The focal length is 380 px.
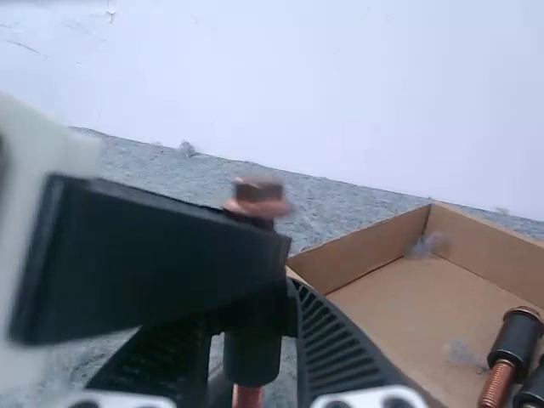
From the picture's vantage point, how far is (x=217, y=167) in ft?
1.772

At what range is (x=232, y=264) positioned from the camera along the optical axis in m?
0.090

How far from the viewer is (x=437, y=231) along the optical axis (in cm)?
32.7

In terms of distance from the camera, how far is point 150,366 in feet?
0.278

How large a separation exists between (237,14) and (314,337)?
0.484 metres

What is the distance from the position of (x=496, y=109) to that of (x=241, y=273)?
15.37 inches

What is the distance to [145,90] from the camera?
0.609 metres

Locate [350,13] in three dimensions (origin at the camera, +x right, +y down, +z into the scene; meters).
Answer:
(0.078, -0.211, 0.424)

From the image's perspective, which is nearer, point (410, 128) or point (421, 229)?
point (421, 229)

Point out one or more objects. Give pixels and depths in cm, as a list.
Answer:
- dark sleeve [253, 343]: 11.7 cm

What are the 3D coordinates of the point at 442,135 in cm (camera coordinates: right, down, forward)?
(17.9, -7.6, 42.3)

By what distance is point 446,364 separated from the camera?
231 mm

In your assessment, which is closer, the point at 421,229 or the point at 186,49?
the point at 421,229

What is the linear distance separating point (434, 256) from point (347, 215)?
0.105 meters

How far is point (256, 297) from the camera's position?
0.112m

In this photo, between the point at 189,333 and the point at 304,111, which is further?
the point at 304,111

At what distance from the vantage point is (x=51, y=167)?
60 millimetres

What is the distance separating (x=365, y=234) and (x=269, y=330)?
186 millimetres
